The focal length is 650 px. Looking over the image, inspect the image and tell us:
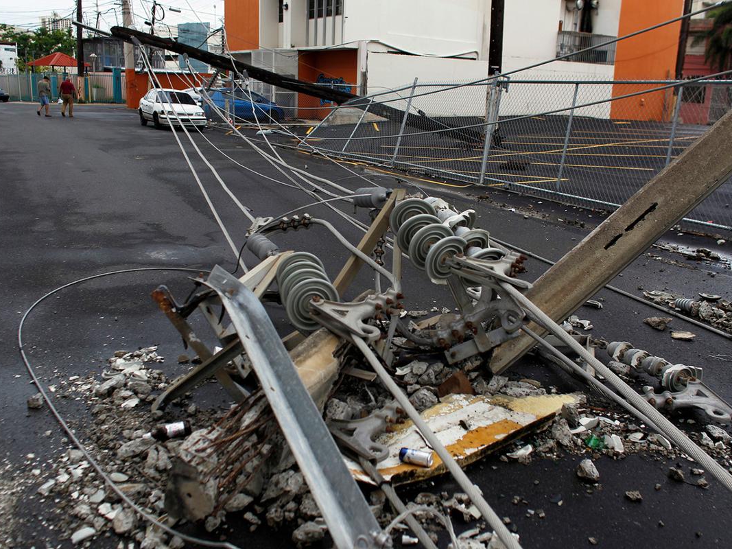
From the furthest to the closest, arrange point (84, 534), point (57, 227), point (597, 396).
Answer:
point (57, 227) > point (597, 396) > point (84, 534)

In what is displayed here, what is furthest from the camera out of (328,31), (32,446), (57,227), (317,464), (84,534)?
(328,31)

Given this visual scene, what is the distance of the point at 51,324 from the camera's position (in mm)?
5334

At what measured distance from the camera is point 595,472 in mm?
3447

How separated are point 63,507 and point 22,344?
219cm

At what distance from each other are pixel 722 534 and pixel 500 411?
129 centimetres

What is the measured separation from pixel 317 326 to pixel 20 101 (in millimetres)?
54187

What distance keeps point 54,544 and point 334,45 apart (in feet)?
95.5

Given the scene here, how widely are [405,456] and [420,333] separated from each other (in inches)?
49.5

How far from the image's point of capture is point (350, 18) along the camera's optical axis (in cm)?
2837

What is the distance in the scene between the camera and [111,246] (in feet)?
25.3

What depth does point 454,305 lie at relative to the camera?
599 cm

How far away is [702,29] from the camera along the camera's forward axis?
43.9 m

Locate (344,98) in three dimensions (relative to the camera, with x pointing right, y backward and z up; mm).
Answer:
(-433, -12857, 3493)

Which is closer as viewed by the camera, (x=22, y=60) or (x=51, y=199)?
(x=51, y=199)

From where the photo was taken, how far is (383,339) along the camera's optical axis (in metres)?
4.27

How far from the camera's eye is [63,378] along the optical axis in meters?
4.41

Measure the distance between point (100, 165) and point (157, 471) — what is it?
11.7 meters

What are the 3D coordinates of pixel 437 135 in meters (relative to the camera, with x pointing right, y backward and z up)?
(1.66, -14.97, 3.22)

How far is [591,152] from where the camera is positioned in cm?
1588

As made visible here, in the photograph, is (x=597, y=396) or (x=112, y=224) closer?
(x=597, y=396)

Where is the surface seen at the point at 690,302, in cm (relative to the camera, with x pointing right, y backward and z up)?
(307, -606, -26)

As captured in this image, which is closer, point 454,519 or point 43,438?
point 454,519
